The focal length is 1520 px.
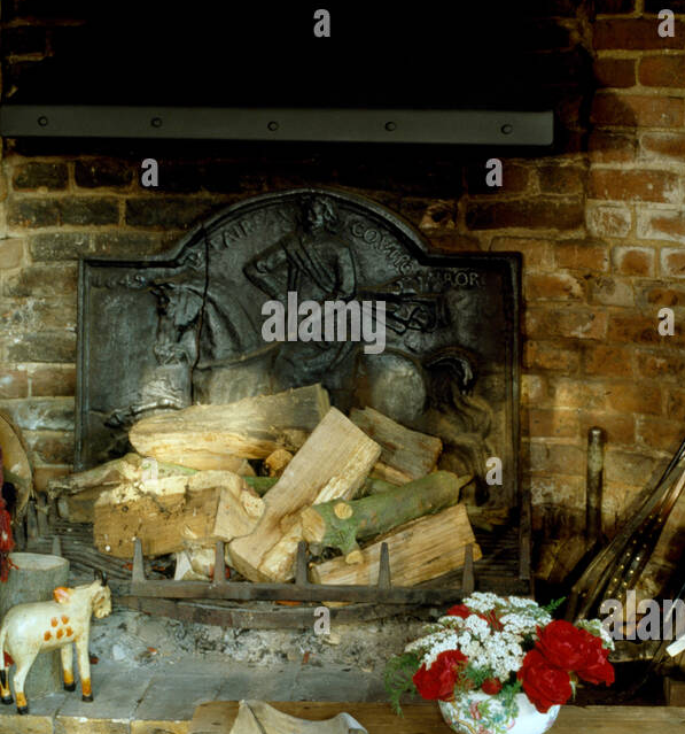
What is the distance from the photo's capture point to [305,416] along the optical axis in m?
3.71

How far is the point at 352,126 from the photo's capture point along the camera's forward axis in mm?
3338

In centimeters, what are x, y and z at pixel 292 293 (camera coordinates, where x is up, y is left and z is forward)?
(18, 12, 373)

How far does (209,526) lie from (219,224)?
76 cm

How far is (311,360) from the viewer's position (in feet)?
12.3

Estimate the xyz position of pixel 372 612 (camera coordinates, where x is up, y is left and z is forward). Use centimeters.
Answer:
(-56, -7, 343)

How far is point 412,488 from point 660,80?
112cm

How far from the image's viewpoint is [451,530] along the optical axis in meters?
3.41

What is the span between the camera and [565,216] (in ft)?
12.2

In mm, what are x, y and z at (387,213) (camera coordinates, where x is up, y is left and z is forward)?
(374, -109, 3694)

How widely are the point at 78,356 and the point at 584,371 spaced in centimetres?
127

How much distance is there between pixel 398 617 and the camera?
3.46 m

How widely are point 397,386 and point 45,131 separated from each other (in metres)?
1.04

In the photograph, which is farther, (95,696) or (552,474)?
(552,474)

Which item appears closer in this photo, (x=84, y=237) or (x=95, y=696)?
(x=95, y=696)

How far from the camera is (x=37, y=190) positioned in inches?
151

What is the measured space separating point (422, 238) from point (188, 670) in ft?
3.87

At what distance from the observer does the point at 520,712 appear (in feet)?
7.43

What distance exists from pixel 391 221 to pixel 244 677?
1.15 meters

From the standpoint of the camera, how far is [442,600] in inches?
129
